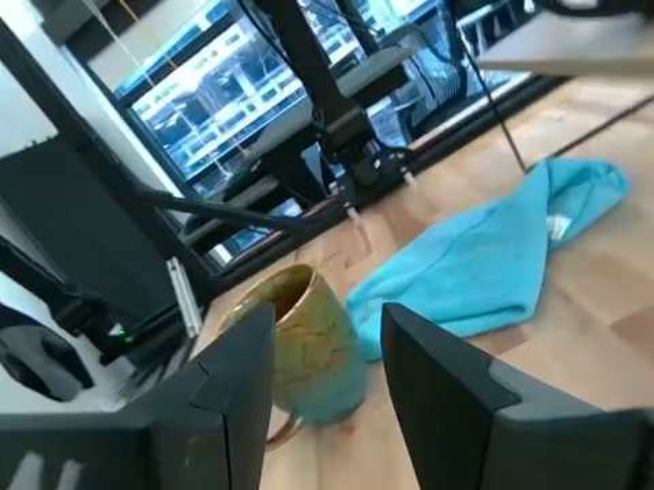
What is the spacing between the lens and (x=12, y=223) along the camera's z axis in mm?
2806

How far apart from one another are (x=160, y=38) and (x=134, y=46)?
0.721 feet

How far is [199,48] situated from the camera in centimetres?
335.9

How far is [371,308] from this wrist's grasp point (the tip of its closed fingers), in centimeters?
35.1

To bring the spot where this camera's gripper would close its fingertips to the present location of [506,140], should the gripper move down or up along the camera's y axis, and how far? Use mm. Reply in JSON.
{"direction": "up", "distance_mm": 172}

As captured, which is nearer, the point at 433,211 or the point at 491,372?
the point at 491,372

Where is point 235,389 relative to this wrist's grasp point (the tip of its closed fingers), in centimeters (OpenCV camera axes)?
(-1.5, 0.2, -4.8)

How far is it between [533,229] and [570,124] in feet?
0.86

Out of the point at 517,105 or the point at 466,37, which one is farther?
the point at 466,37

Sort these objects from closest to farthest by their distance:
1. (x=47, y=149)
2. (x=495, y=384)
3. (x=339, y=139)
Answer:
(x=495, y=384), (x=339, y=139), (x=47, y=149)

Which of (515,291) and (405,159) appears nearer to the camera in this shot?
(515,291)

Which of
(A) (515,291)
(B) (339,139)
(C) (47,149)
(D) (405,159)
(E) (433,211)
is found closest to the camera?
(A) (515,291)

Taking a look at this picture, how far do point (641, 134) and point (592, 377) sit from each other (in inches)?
12.56

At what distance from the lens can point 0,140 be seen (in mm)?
3048

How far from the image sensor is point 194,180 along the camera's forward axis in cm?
369.5

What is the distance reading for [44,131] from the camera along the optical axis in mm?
3404

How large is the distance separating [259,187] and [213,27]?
8.873ft

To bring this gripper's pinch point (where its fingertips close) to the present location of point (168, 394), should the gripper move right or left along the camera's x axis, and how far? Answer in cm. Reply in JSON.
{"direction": "left", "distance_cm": 2.4}

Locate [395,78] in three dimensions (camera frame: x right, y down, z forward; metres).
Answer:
(0.160, -0.395, 1.057)

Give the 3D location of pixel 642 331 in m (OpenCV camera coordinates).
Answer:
(0.199, 0.055, 0.294)

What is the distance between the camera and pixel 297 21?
603mm

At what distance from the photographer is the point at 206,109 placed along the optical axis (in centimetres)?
349.5

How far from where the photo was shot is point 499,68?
0.44m

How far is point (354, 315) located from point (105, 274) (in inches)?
121.28

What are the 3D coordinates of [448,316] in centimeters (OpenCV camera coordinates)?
(10.3, 6.1, 38.8)

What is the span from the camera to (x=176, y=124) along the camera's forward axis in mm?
3517

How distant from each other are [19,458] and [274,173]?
1.14 metres
